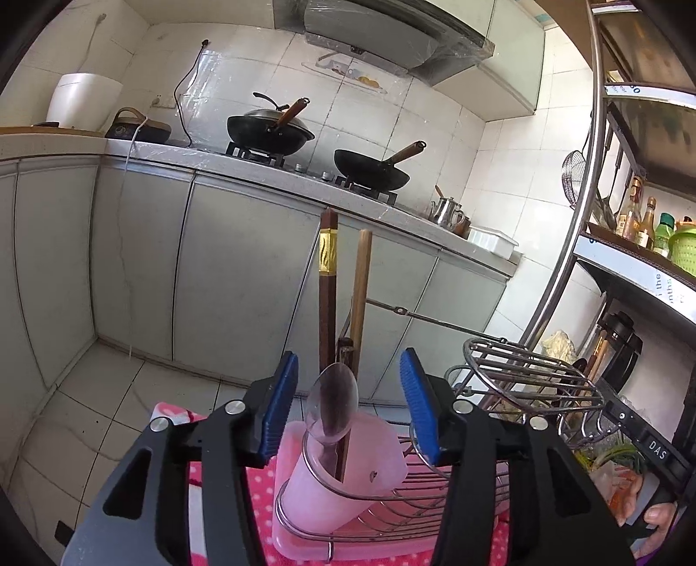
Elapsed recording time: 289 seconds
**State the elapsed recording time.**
289 seconds

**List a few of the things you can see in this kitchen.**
Pans, range hood, spoon, wire rack, bottles, shelves

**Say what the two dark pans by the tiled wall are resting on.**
The two dark pans are resting on stove burners on the counter.

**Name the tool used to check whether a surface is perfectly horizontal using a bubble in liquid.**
A spirit level

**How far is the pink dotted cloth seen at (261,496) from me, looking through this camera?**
202 mm

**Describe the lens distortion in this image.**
Strong wide-angle, fisheye-like curving

